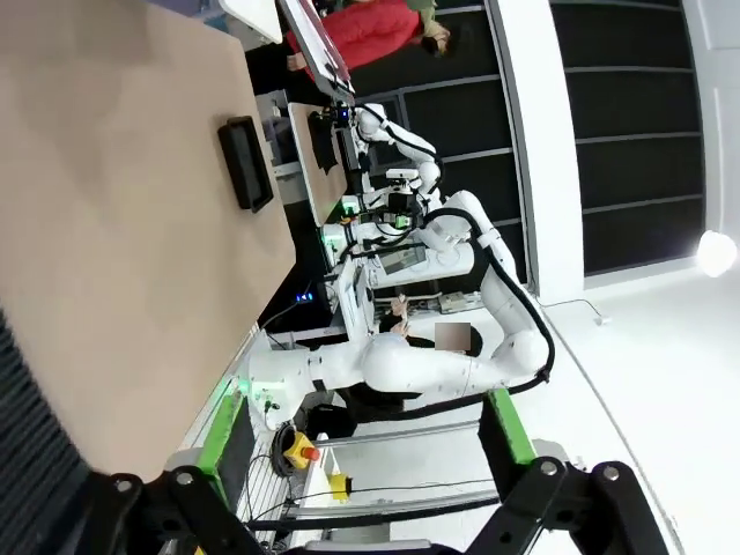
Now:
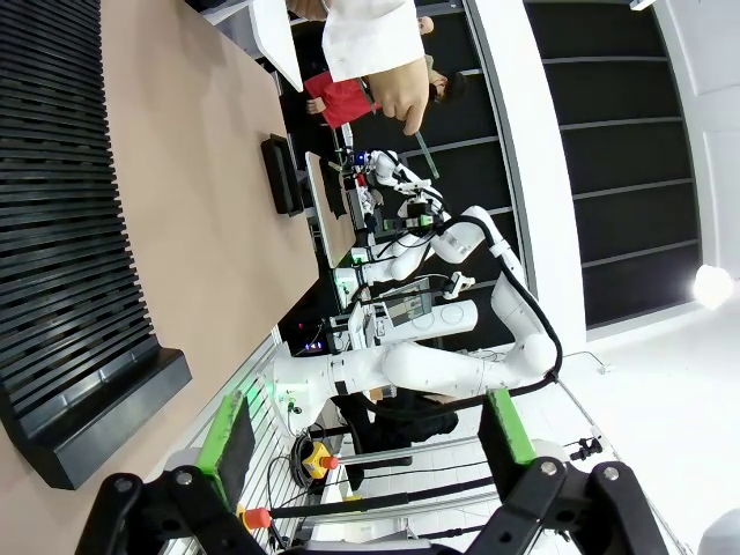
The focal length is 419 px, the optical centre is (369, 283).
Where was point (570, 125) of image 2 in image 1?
[576, 68]
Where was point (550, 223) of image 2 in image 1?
[552, 168]
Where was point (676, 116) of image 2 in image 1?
[687, 67]
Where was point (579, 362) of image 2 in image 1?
[576, 310]
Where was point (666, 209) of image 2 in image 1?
[672, 161]
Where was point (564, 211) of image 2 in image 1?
[566, 156]
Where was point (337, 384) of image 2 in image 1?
[314, 382]
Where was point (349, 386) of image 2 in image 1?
[328, 384]
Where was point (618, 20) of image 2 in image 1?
out of view
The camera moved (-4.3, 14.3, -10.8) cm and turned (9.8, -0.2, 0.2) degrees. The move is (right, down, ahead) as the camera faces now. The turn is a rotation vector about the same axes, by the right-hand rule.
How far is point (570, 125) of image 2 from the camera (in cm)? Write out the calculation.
Same point in image 1: (576, 68)
Lens distortion: too large to triangulate
Depth ≈ 441.8 cm
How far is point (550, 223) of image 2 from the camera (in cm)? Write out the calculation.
Same point in image 1: (552, 168)
Lens distortion: too large to triangulate
Depth ≈ 461.2 cm
